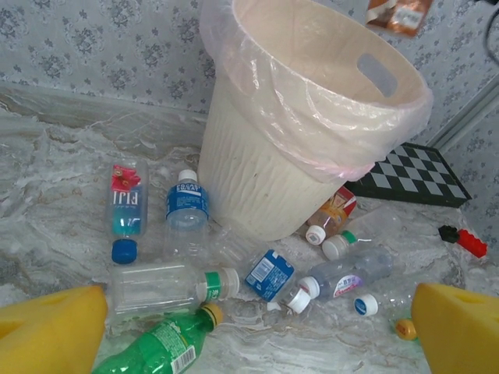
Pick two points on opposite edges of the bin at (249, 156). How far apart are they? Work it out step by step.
True size ≈ 27.4 cm
Edge pixels: (208, 119), (426, 122)
Size in the image = √((426 - 208)² + (122 - 119)²) = 218 px
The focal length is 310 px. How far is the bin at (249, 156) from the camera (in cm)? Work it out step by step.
Depth = focal length × true size / size in the image = 310 × 27.4 / 218 = 39.0 cm
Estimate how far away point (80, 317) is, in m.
0.081
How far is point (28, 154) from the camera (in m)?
0.473
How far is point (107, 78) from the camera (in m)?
0.600
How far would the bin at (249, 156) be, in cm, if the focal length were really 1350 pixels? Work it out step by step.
Depth = focal length × true size / size in the image = 1350 × 27.4 / 218 = 169.7 cm
